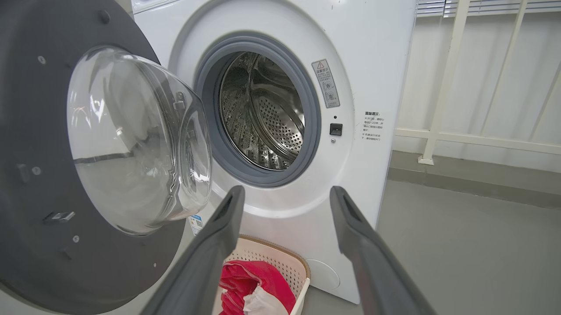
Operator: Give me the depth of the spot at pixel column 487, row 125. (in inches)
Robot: 41.7 inches
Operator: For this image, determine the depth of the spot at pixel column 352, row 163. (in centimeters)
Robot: 40.3 centimeters
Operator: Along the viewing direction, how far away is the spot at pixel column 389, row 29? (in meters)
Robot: 0.296 meters
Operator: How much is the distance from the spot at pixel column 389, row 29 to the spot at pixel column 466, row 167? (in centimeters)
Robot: 119.9 centimeters
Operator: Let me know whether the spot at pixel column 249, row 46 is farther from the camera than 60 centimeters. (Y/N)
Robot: N
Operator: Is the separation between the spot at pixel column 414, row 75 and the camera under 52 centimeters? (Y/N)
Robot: N
